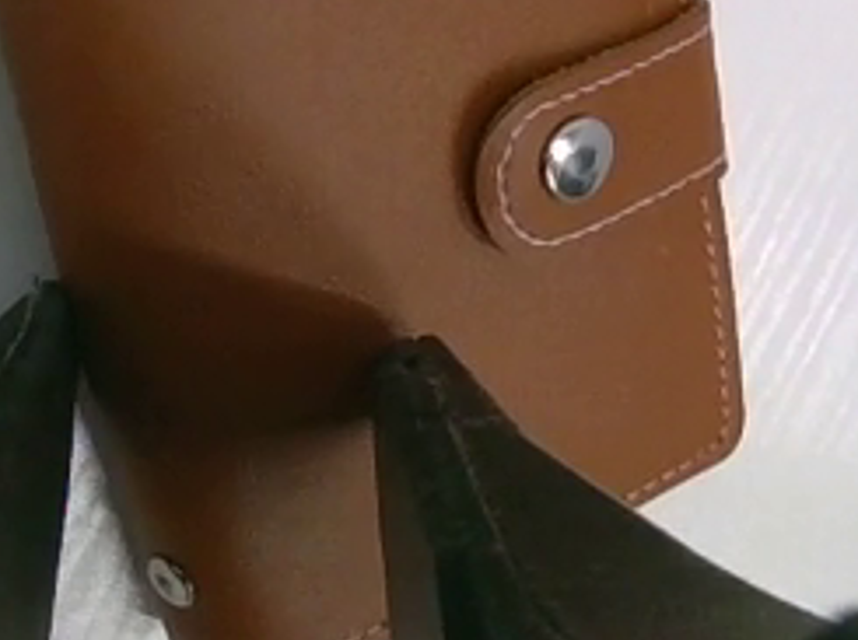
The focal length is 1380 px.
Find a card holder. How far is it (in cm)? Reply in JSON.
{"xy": [351, 19], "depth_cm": 13.7}
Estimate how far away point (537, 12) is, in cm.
14.6
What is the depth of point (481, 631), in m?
0.073
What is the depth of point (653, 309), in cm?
16.5
